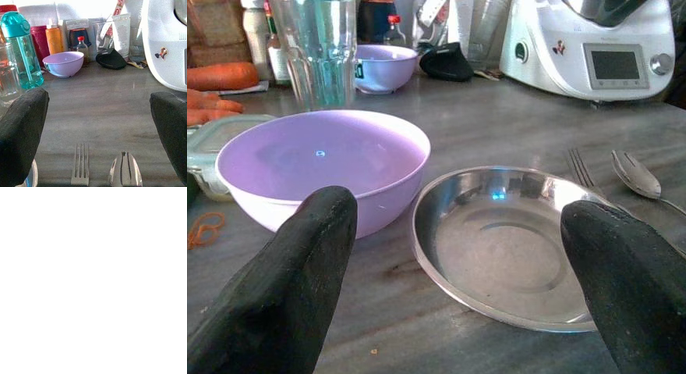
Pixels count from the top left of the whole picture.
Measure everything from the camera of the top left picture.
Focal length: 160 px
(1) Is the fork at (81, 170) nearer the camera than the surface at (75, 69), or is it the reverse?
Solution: The fork at (81, 170).
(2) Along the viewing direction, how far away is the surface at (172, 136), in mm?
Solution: 79 millimeters.
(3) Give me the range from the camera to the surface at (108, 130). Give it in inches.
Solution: 10.9 inches.
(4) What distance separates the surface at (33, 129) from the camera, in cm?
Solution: 7.1 centimeters.
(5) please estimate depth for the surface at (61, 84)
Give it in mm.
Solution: 473 millimeters.
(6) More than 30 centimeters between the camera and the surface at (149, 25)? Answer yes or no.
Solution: Yes.
